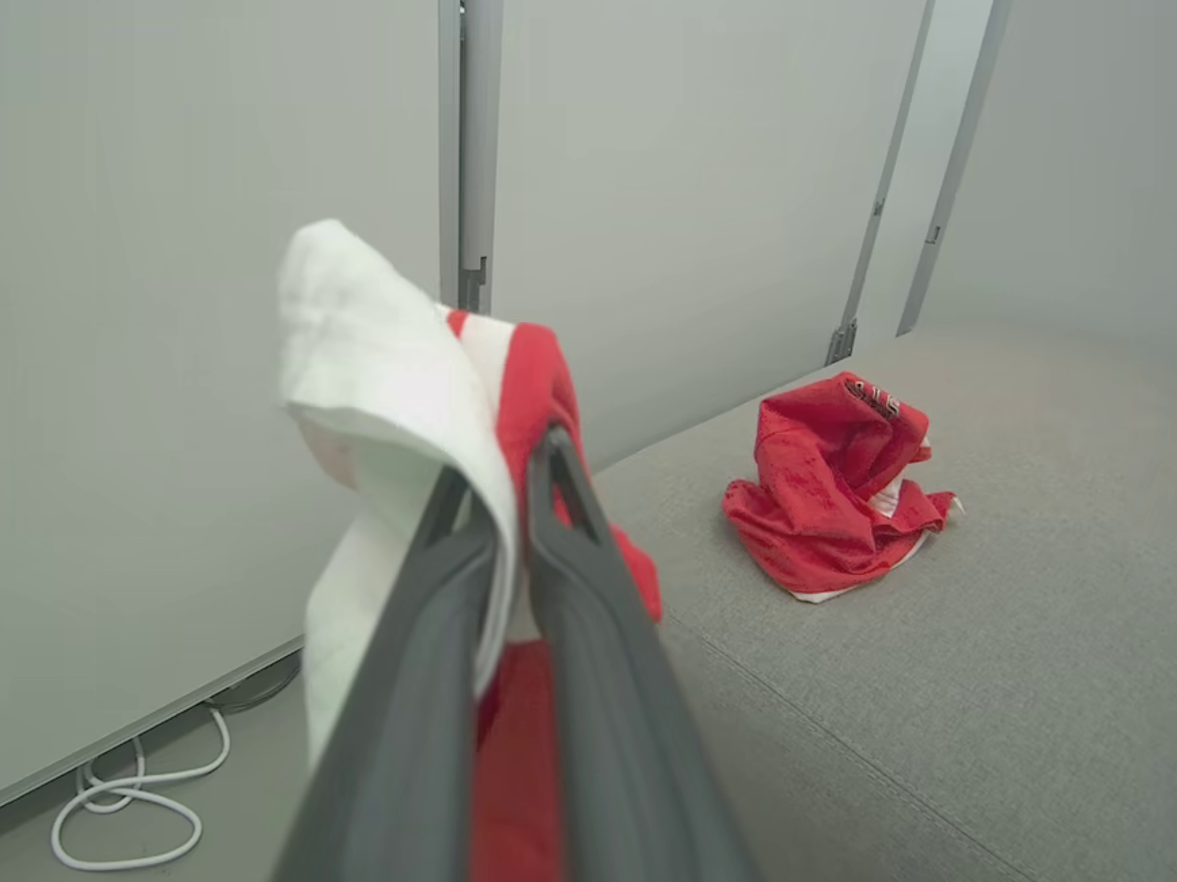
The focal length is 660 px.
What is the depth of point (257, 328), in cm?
61.6
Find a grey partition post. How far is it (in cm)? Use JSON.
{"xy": [970, 125], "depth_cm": 118.4}
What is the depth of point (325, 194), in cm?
61.5
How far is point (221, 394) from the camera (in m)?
0.615
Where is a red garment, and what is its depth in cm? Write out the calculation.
Location: (838, 433)
Edges: (799, 388), (865, 582)
Apparent span = √((865 - 799)² + (582 - 388)²) = 205 px
Real span ≈ 15.0 cm
Distance from the camera = focal length · real span / apparent span = 660 · 15.0 / 205 = 48.3 cm
